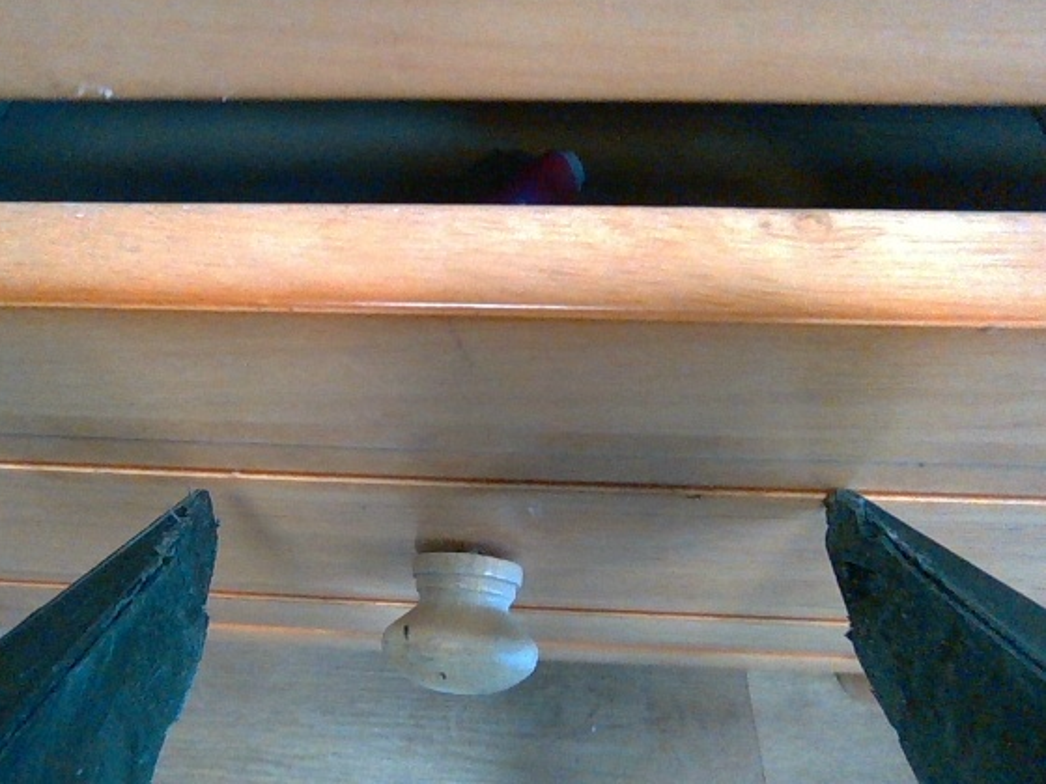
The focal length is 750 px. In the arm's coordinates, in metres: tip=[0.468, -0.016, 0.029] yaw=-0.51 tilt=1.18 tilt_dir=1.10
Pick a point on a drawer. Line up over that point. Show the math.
Drawer: at (449, 260)
Going straight down, the gripper lands at: (507, 511)
Gap right in the image ≈ -0.003 m
Gap up in the image ≈ 0.004 m
Image right, in the arm's axes = (cos(yaw), sin(yaw)) = (cos(-0.51), sin(-0.51)) = (0.873, -0.488)
Image up, in the arm's axes = (-sin(yaw), cos(yaw)) = (0.488, 0.873)
Move = gap right * image right + gap up * image up = -0.003 * (0.873, -0.488) + 0.004 * (0.488, 0.873) = (-0.001, 0.005) m
Goal = tip + move = (0.468, -0.016) + (-0.001, 0.005) = (0.467, -0.011) m
Length of the move = sqrt((-0.001)^2 + 0.005^2) = 0.005 m
Lined up before moving (within 0.02 m)? 0.005 < 0.02, so yes
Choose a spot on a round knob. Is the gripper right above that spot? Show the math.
Round knob: at (460, 624)
Going straight down, the gripper lands at: (507, 511)
Gap right in the image ≈ -0.008 m
Gap up in the image ≈ -0.008 m
Image right, in the arm's axes = (cos(yaw), sin(yaw)) = (cos(-0.51), sin(-0.51)) = (0.873, -0.488)
Image up, in the arm's axes = (-sin(yaw), cos(yaw)) = (0.488, 0.873)
Move = gap right * image right + gap up * image up = -0.008 * (0.873, -0.488) + (-0.008) * (0.488, 0.873) = (-0.011, -0.003) m
Goal = tip + move = (0.468, -0.016) + (-0.011, -0.003) = (0.457, -0.019) m
Length of the move = sqrt((-0.011)^2 + (-0.003)^2) = 0.011 m
Lined up (within 0.02 m)? 0.011 < 0.02, so yes
